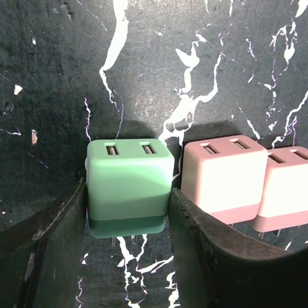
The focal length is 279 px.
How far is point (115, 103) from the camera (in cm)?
13.8
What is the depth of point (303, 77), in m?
0.155
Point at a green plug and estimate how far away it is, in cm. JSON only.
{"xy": [127, 176], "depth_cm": 13.0}
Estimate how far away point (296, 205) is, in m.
0.164
